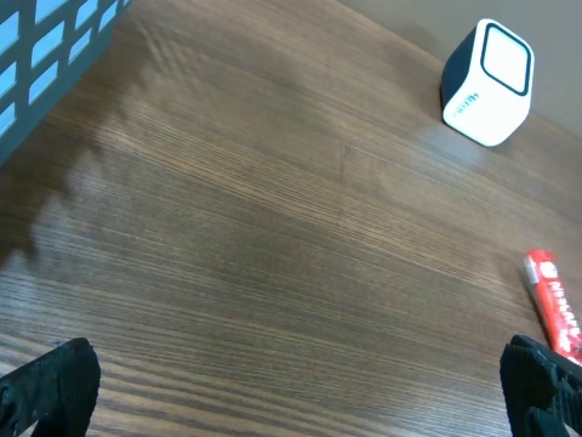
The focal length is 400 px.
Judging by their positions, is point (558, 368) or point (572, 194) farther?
point (572, 194)

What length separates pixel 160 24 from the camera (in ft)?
1.105

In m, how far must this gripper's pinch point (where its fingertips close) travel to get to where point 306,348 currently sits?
0.143

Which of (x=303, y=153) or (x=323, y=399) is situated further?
(x=303, y=153)

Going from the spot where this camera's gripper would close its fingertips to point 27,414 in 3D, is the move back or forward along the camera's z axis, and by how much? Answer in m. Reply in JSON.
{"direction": "back", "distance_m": 0.024}

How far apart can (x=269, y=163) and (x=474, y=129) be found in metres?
0.286

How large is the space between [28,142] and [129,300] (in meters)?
0.111

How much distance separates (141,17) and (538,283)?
0.414 m

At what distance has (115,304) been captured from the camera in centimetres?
20.1

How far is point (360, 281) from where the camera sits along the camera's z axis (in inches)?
10.91

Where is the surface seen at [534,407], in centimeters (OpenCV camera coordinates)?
(5.0, 3.9, 7.9)

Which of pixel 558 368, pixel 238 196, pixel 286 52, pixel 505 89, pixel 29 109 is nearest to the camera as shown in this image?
pixel 558 368

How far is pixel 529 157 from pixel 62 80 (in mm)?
535

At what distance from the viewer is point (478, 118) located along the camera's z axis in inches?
17.48

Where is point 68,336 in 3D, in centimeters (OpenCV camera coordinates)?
(-10.3, 5.5, 18.4)

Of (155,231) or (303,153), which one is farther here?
(303,153)

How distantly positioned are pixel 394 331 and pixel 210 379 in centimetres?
12.9

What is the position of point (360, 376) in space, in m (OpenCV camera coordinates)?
(0.042, 0.096, 0.236)

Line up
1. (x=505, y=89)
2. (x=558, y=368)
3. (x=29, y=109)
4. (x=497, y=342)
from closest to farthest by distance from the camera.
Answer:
1. (x=558, y=368)
2. (x=29, y=109)
3. (x=497, y=342)
4. (x=505, y=89)

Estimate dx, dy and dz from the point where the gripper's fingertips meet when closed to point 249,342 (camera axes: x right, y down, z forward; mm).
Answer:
(-25, 35, 124)

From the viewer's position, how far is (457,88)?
44.0cm

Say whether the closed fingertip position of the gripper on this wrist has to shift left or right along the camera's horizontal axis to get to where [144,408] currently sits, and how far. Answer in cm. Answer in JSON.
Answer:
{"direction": "left", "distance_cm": 6.9}

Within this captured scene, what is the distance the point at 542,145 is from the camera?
0.560m

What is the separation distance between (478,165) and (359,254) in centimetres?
23.9

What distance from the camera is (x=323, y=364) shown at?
231 millimetres

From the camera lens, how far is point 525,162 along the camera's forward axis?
0.502 meters

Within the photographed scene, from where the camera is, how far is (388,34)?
534 mm
